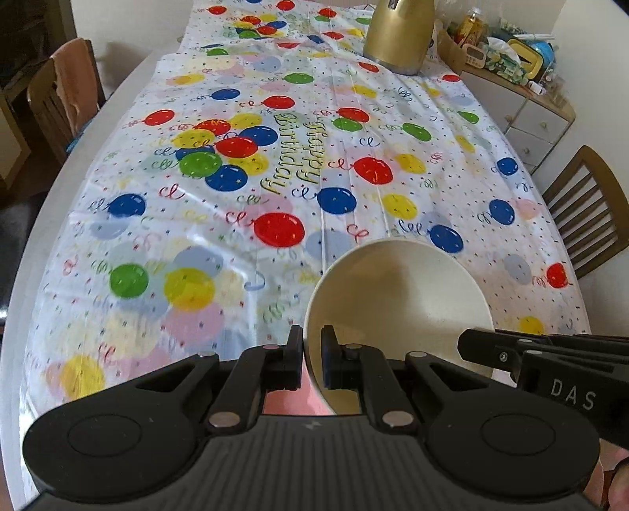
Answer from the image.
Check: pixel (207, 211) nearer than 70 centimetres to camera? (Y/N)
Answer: Y.
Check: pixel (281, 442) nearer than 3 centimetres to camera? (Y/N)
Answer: N.
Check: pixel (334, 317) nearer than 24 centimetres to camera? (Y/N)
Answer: Y.
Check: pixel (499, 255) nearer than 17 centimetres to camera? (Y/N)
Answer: N.
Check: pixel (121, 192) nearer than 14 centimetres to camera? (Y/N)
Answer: N.
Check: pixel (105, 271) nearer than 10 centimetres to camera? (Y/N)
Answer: N.
